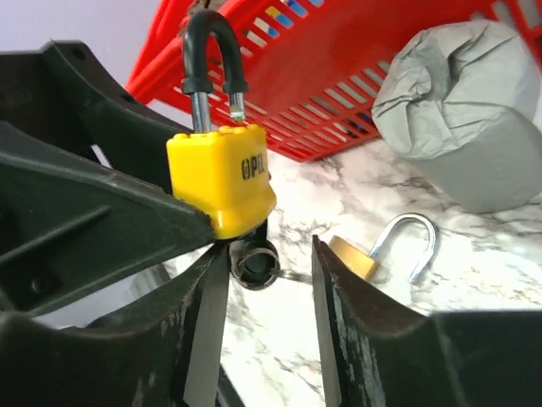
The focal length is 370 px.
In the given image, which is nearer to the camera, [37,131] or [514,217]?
[37,131]

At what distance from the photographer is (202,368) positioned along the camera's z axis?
96 mm

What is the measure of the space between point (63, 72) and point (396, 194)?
31.0 centimetres

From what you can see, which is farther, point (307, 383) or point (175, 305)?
point (307, 383)

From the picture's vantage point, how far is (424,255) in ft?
1.077

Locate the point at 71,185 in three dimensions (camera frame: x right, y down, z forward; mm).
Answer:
(-66, -6, 125)

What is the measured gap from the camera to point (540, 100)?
0.220 metres

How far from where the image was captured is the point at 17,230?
138 mm

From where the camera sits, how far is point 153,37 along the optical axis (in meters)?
0.426

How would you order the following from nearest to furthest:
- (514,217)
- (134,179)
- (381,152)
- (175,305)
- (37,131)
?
1. (175,305)
2. (134,179)
3. (37,131)
4. (514,217)
5. (381,152)

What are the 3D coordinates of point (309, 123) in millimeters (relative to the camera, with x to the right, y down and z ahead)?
(43, -88, 411)

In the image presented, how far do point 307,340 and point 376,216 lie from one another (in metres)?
0.150

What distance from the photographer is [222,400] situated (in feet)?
1.504

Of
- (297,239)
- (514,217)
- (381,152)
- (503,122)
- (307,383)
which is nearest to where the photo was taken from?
(503,122)

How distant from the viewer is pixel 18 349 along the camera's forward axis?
0.037 meters

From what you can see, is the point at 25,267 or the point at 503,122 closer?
the point at 25,267

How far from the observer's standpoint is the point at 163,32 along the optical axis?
0.431m

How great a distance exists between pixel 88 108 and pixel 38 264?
0.078 m

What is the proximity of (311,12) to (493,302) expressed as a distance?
10.09 inches

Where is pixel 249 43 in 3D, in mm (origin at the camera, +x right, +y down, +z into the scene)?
(-17, -132, 306)

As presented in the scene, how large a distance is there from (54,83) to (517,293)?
321 millimetres

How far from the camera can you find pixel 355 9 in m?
0.263

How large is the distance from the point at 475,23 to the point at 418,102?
0.059 meters
